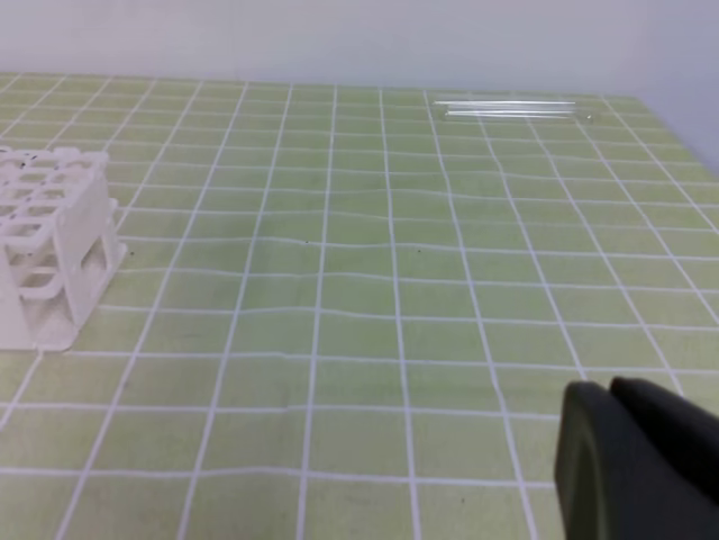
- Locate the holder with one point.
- (51, 253)
